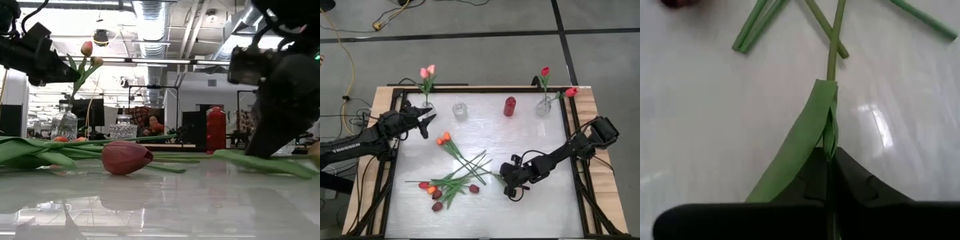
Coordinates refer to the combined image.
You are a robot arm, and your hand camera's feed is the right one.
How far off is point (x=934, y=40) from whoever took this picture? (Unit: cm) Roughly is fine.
The camera is 12 centimeters from point (x=934, y=40).
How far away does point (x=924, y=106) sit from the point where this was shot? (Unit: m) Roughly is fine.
The camera is 0.12 meters from point (x=924, y=106).
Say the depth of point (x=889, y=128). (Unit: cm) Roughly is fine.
I'd say 12 centimeters.
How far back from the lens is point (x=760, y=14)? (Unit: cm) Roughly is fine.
Looks like 15 centimeters.
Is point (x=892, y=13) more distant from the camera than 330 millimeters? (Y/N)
N
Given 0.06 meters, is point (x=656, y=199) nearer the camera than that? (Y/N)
N
